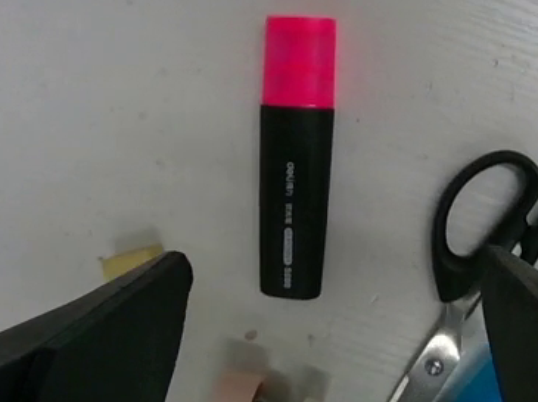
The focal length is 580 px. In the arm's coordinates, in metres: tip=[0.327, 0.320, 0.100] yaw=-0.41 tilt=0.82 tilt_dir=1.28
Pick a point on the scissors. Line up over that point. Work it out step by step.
Scissors: at (469, 301)
Going straight down, the gripper lands at: (365, 223)
Gap right in the picture: about 0.039 m
Gap up in the picture: about -0.030 m
Picture right, in the arm's axes = (cos(yaw), sin(yaw)) = (cos(-0.41), sin(-0.41)) = (0.917, -0.399)
Picture up, in the arm's axes = (-sin(yaw), cos(yaw)) = (0.399, 0.917)
Move = gap right * picture right + gap up * picture up = 0.039 * (0.917, -0.399) + (-0.030) * (0.399, 0.917) = (0.024, -0.043) m
Target = tip + move = (0.327, 0.320) + (0.024, -0.043) = (0.351, 0.277) m
Length of the move = sqrt(0.024^2 + (-0.043)^2) = 0.049 m
Lined up before the move (within 0.02 m)? 0.049 >= 0.02, so no
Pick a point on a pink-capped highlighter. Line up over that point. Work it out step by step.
Pink-capped highlighter: at (295, 175)
Going straight down, the gripper lands at: (365, 223)
Gap right in the picture: about -0.023 m
Gap up in the picture: about 0.018 m
Picture right, in the arm's axes = (cos(yaw), sin(yaw)) = (cos(-0.41), sin(-0.41)) = (0.917, -0.399)
Picture up, in the arm's axes = (-sin(yaw), cos(yaw)) = (0.399, 0.917)
Move = gap right * picture right + gap up * picture up = -0.023 * (0.917, -0.399) + 0.018 * (0.399, 0.917) = (-0.014, 0.026) m
Target = tip + move = (0.327, 0.320) + (-0.014, 0.026) = (0.313, 0.346) m
Length of the move = sqrt((-0.014)^2 + 0.026^2) = 0.030 m
Lined up before the move (within 0.02 m)? 0.030 >= 0.02, so no
